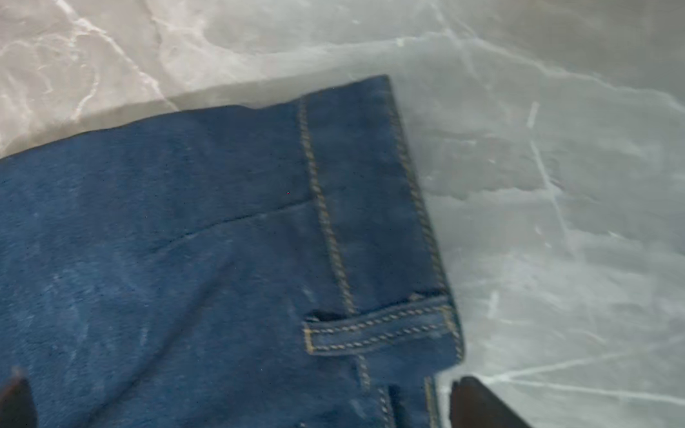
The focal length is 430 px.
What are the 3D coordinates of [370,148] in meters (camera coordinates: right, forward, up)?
(0.011, 0.199, 0.028)

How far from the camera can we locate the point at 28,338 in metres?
0.235

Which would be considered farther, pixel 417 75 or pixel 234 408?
pixel 417 75

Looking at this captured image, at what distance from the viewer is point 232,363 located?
206 mm

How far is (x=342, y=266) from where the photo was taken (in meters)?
0.198

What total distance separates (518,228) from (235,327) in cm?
13.6

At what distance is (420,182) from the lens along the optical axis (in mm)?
229

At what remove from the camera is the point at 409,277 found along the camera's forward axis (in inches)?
7.52

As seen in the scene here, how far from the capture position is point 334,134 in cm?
20.2

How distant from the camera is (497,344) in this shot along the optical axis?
21.8 centimetres

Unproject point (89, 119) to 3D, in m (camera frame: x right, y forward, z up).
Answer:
(-0.167, 0.255, 0.057)

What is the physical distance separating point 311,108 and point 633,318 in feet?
0.500

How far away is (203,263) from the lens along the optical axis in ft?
0.715

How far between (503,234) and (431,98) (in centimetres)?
6.9

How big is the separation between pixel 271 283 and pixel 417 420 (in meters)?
0.083

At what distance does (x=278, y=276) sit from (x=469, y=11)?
0.525 ft

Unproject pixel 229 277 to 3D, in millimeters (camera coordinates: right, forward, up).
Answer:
(-57, 214, -29)

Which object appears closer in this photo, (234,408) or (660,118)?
(234,408)

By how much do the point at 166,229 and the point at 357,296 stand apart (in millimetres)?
102

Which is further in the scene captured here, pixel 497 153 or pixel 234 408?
pixel 497 153

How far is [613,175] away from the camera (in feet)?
0.720
